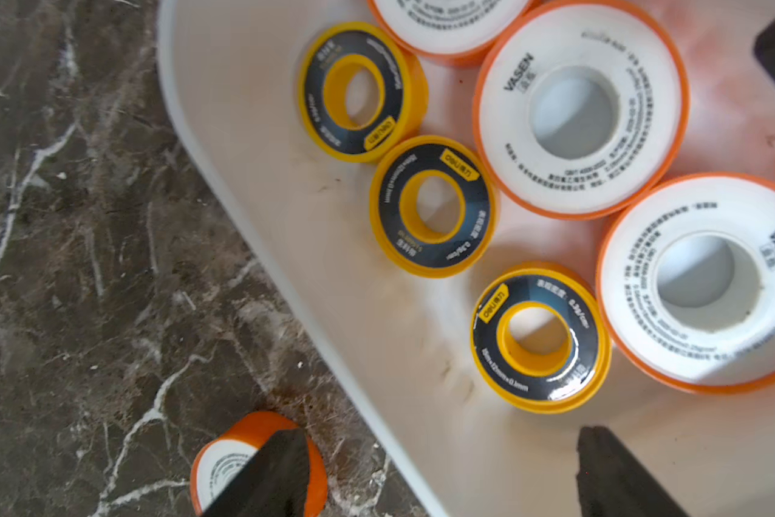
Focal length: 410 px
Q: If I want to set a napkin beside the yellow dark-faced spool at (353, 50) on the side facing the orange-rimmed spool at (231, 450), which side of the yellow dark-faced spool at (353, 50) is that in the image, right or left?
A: left
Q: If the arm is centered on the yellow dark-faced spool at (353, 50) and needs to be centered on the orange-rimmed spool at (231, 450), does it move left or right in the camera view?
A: left
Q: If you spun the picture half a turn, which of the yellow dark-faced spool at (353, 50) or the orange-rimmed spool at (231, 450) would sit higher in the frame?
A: the orange-rimmed spool
